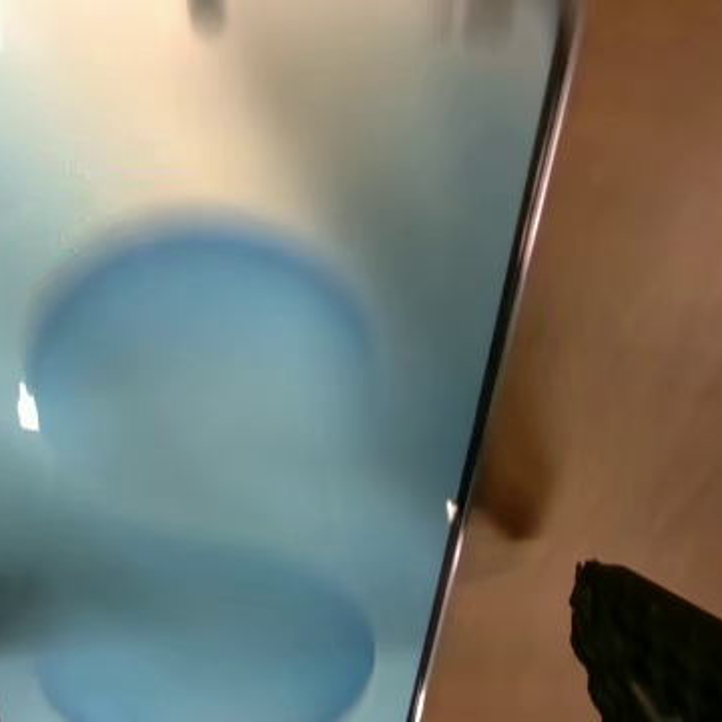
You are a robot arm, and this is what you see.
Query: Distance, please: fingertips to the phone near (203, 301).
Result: The gap is 0.045 meters.
